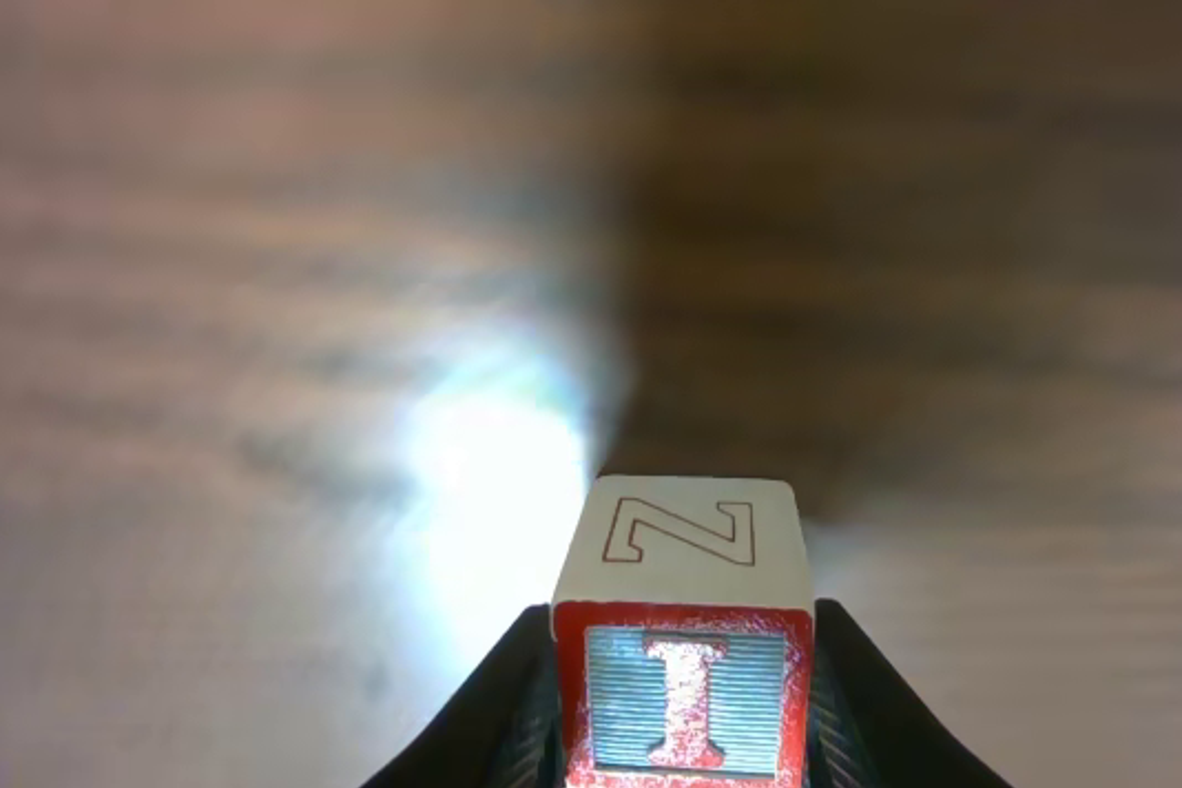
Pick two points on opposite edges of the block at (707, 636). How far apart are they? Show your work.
True size ≈ 2.8 cm
Endpoints: (554, 636), (813, 636)
Size in pixels = 813 − 554 = 259 px
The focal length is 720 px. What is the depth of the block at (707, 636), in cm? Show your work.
Depth = focal length × true size / size in pixels = 720 × 2.8 / 259 = 7.8 cm
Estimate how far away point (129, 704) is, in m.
0.131
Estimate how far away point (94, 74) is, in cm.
9.1
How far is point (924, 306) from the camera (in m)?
0.096
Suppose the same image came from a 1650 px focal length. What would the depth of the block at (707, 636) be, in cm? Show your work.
Depth = focal length × true size / size in pixels = 1650 × 2.8 / 259 = 17.8 cm
